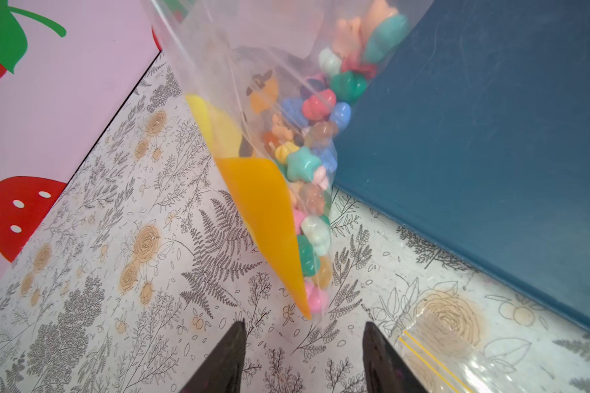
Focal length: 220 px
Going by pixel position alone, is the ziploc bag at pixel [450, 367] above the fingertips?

Nope.

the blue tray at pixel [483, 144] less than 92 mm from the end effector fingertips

Nope

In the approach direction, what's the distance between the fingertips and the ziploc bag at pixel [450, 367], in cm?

Something like 1.8 cm.

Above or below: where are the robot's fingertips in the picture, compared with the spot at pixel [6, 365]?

In the picture, the robot's fingertips are above the spot at pixel [6, 365].

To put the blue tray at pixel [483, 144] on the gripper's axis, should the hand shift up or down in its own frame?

Go up.

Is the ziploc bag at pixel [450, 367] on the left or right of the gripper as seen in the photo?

Right, judging by the image.

